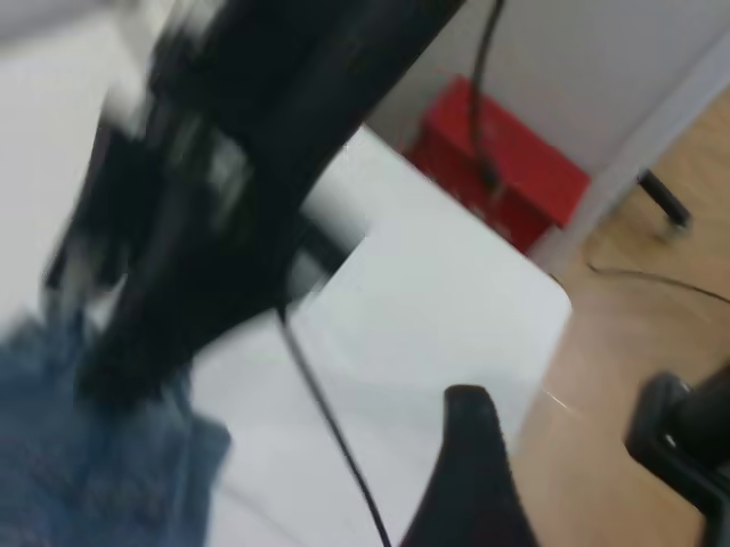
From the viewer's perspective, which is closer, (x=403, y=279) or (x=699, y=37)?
(x=403, y=279)

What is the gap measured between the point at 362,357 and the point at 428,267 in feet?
0.558

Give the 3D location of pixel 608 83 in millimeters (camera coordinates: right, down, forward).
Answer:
(495, -418, 1480)

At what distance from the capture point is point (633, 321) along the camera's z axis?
218.8 cm

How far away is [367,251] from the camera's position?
0.776m

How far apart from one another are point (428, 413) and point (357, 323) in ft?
0.374

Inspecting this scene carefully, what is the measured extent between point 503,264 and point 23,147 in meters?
0.542

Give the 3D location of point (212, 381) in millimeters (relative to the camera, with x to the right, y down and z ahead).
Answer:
(-135, 84, 590)

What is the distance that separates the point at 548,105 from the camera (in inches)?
62.50

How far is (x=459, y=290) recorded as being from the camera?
0.797m

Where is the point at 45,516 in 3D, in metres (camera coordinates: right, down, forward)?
(-0.200, 0.144, 0.430)

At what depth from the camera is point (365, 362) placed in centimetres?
67.5

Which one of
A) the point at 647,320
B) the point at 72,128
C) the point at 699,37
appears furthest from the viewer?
the point at 647,320

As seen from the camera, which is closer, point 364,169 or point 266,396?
point 266,396

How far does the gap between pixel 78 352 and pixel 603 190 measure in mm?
1378

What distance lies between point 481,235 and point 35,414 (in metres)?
0.571

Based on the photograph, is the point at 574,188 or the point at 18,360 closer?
the point at 18,360

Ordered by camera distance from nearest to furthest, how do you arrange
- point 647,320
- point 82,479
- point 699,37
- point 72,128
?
1. point 82,479
2. point 72,128
3. point 699,37
4. point 647,320

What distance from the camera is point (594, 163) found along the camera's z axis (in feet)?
5.273

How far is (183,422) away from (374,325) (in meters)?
0.243

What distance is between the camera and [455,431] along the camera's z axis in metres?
0.107

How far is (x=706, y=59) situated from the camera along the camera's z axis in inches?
52.78

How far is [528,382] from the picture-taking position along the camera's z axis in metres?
0.747
